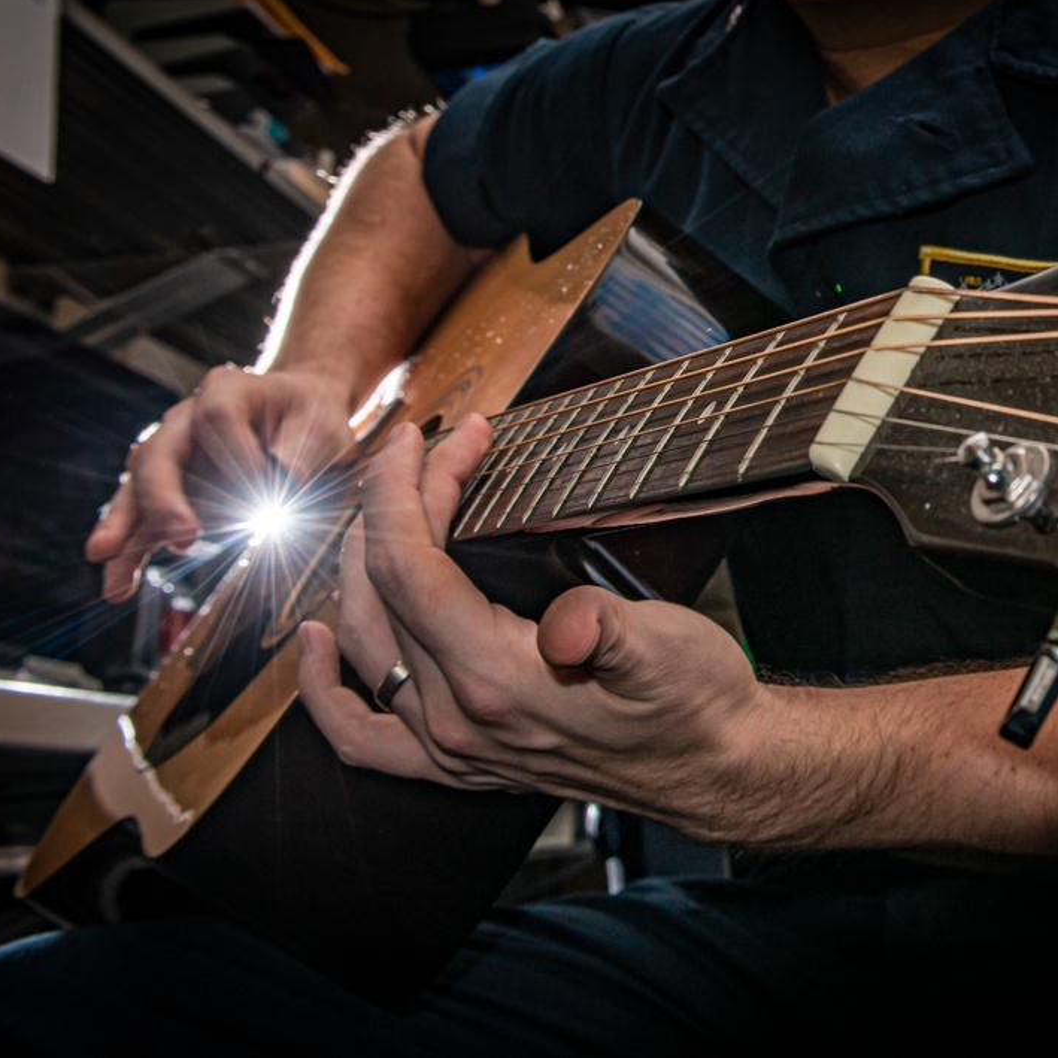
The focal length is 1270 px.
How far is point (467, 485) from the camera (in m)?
0.459
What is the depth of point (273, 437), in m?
0.675
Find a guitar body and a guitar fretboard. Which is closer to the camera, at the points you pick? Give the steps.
Guitar body: at (233, 664), depth ≈ 54.6 cm
Guitar fretboard: at (669, 427), depth ≈ 37.6 cm
Compare the depths: 37.6 < 54.6
Closer: guitar fretboard
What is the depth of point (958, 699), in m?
0.437
